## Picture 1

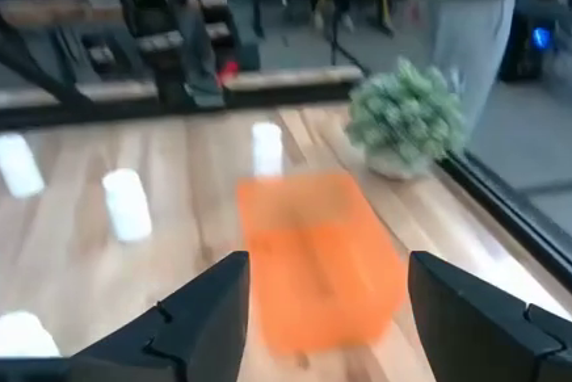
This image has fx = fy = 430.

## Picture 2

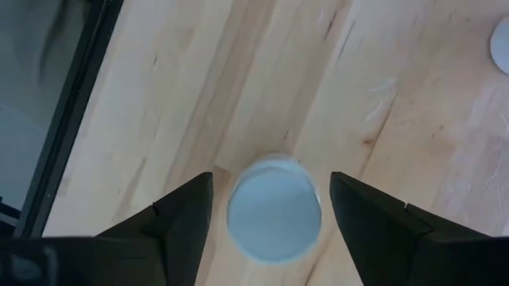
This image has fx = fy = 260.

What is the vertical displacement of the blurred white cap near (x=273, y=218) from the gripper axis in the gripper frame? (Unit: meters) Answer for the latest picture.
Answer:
Down: 0.007 m.
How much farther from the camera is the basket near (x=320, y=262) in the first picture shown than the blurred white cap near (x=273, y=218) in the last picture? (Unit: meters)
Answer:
0.358 m.
